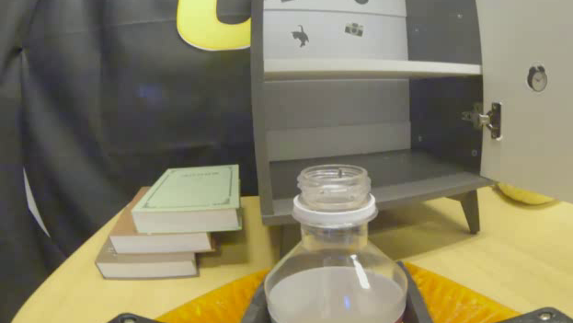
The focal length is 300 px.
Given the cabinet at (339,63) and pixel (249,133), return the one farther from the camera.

Pixel (249,133) lies farther out.

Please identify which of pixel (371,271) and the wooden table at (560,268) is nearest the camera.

Should be pixel (371,271).

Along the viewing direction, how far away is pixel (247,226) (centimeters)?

Looks like 63.3 cm.

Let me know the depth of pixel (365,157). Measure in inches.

Close to 24.4 in.

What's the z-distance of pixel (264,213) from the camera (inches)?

14.9 in.

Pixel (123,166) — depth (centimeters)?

About 78.9 cm.

